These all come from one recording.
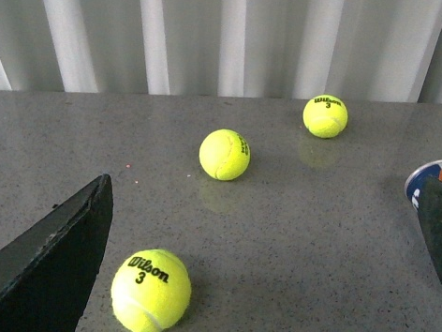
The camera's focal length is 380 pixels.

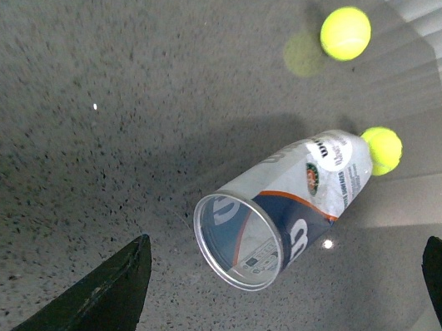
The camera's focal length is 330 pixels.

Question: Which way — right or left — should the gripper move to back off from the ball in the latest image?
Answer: left

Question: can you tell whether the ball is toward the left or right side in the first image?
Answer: left

